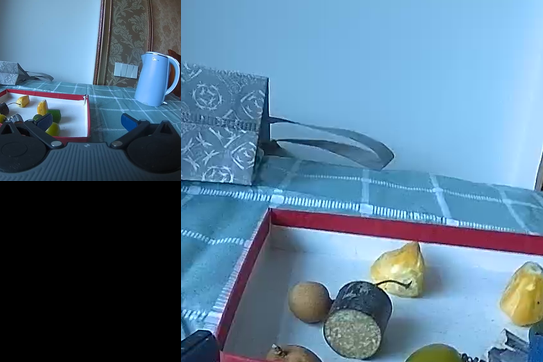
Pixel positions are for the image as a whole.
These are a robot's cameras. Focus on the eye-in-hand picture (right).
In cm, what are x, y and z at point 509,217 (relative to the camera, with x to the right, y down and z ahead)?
(16.8, 4.0, 53.1)

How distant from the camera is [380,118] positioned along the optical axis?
2.543ft

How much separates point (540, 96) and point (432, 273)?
0.476 m

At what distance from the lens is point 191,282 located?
308mm

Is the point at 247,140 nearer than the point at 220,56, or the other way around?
the point at 247,140

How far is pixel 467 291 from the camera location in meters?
0.344

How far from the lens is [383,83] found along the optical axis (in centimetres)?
75.9

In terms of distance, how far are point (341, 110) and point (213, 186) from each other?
335 mm

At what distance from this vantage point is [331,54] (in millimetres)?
748

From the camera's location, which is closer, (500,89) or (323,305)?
(323,305)

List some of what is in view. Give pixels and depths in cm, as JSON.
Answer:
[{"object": "dark cut cylinder", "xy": [357, 329], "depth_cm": 24.9}]

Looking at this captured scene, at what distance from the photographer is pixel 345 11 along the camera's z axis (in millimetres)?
727

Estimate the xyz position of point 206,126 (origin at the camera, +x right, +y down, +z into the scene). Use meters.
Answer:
(-0.164, -0.059, 0.490)

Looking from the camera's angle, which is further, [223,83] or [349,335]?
[223,83]

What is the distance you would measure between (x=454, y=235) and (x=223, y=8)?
55.9cm

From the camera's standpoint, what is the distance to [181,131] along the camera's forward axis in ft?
1.567

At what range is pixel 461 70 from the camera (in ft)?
2.456

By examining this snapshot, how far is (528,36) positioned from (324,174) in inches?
16.33
